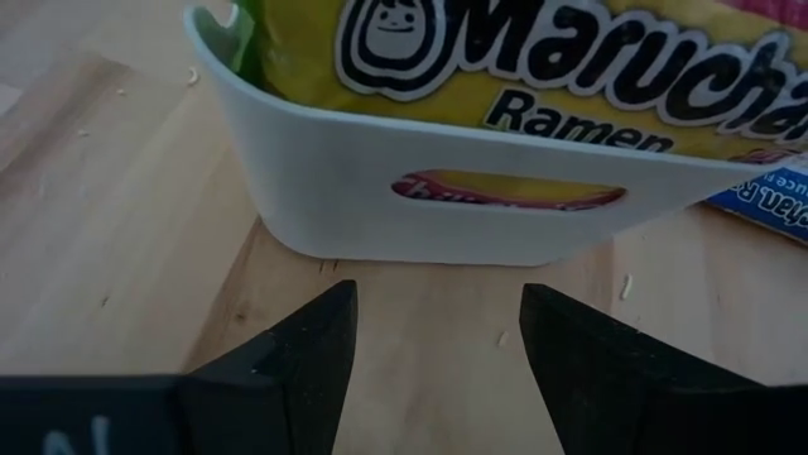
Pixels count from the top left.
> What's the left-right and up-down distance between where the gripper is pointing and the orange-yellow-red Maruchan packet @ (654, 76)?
Right 2.9 cm and up 5.6 cm.
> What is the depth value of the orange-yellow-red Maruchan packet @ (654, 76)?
6.4 cm.
